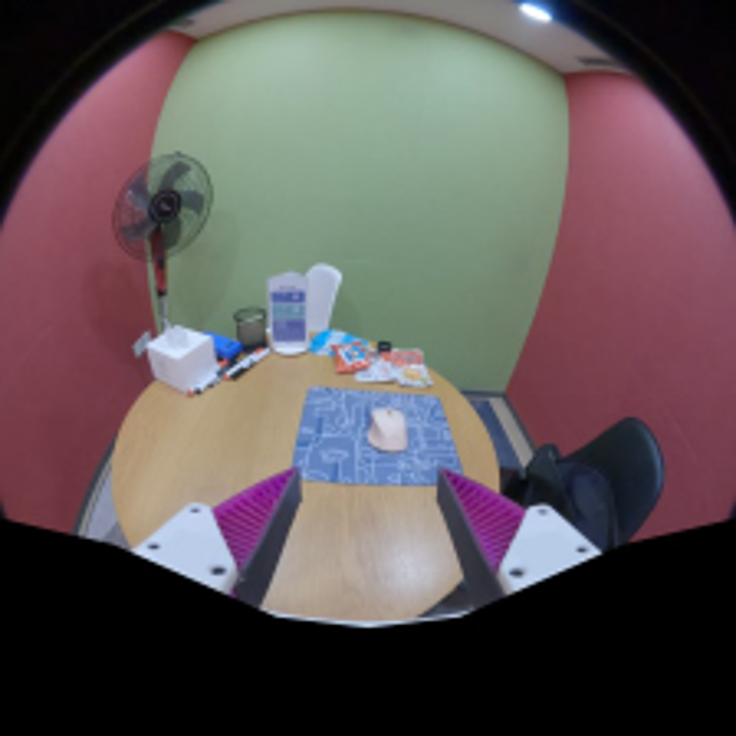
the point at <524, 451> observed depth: 152.8 centimeters
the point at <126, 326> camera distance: 116.2 centimeters
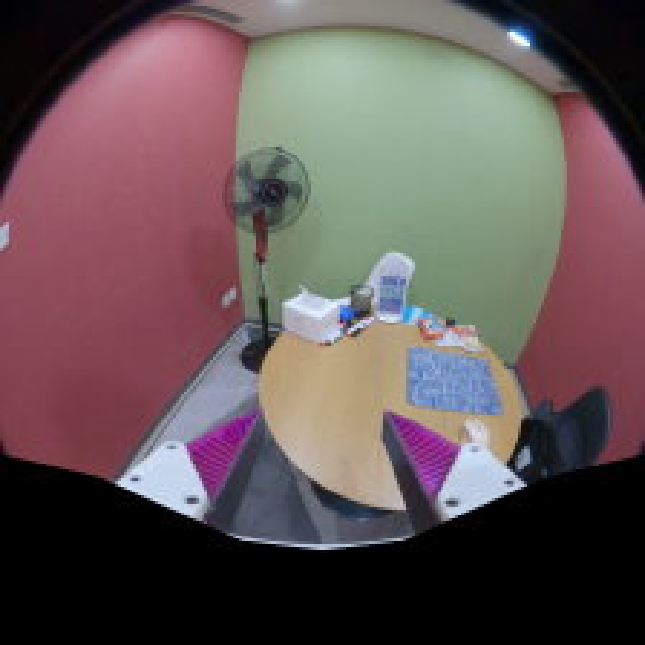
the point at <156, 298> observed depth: 109.7 centimeters
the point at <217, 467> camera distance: 9.0 centimeters
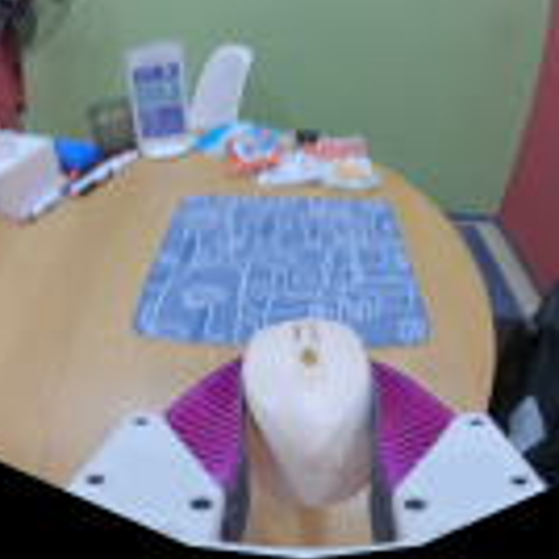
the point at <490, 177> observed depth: 150.5 centimeters
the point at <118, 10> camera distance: 98.5 centimeters
